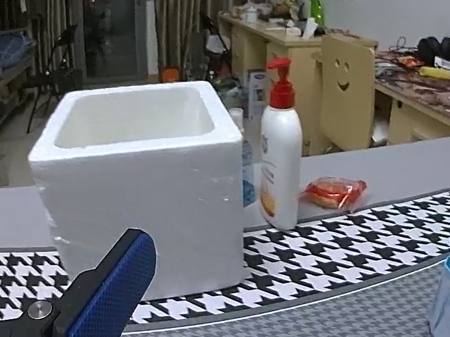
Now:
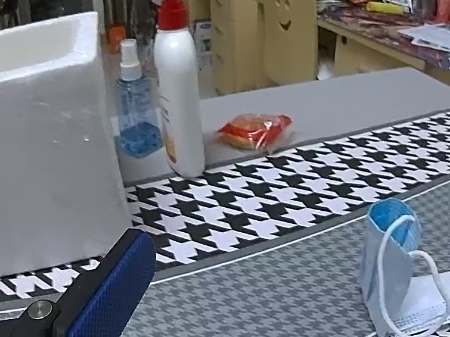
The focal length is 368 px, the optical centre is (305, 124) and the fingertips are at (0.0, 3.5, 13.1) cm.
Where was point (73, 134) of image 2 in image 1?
[216, 194]
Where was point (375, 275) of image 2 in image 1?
[446, 309]
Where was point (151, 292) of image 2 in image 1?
[261, 321]
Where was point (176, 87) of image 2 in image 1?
[284, 156]
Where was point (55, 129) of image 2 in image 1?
[201, 190]
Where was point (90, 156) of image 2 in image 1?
[226, 212]
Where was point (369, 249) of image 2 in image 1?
[443, 289]
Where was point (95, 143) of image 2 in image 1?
[232, 203]
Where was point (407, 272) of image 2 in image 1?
out of view
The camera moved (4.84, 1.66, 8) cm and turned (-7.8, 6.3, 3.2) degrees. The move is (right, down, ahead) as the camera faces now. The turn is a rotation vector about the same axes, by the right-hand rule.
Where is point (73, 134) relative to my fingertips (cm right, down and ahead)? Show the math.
Match in image 1: (216, 194)
Lens distortion: too large to triangulate
Estimated depth ~ 20.3 cm
Right of the camera ~ -14.9 cm
Down from the camera ~ 0.6 cm
Offset = (right, down, depth) - fingertips = (-14.9, 0.6, 20.3) - (0.0, 3.5, 13.1) = (-14.9, -2.9, 7.2) cm
Between the fingers? no
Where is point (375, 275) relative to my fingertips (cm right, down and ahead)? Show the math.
Match in image 1: (446, 309)
Lens distortion: too large to triangulate
Estimated depth ~ 20.3 cm
Right of the camera ~ 4.2 cm
Down from the camera ~ 9.0 cm
Offset = (right, down, depth) - fingertips = (4.2, 9.0, 20.3) - (0.0, 3.5, 13.1) = (4.2, 5.5, 7.2) cm
Between the fingers? no
